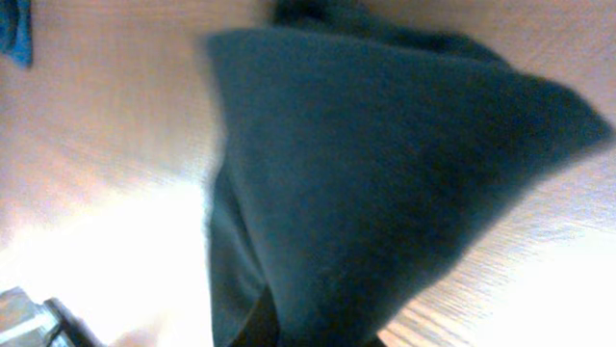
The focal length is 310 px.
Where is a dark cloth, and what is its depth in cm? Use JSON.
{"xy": [395, 136], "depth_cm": 14.2}
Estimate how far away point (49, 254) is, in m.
0.52
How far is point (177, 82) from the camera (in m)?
0.25
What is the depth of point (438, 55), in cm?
14.0
